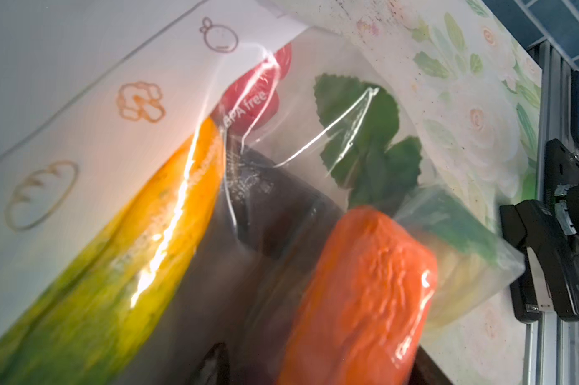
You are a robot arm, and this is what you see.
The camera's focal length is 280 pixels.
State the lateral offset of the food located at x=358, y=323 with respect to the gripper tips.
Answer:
13 mm right, approximately.
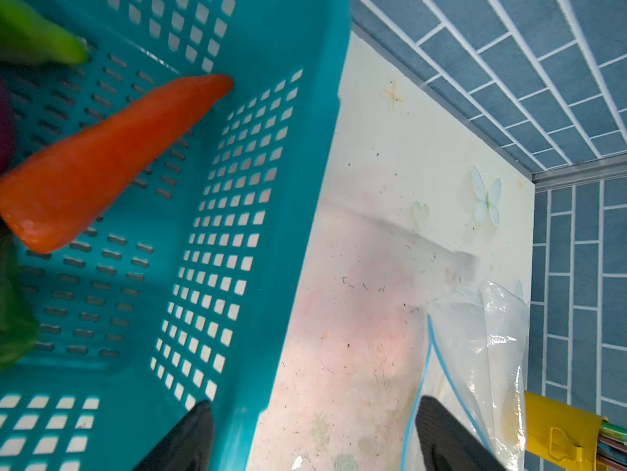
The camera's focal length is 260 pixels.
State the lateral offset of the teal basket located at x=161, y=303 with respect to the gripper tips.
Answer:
101 mm left, approximately.
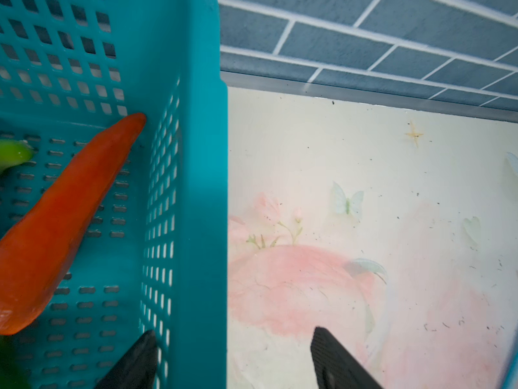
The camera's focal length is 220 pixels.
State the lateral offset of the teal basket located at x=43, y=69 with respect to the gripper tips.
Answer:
114 mm left, approximately.
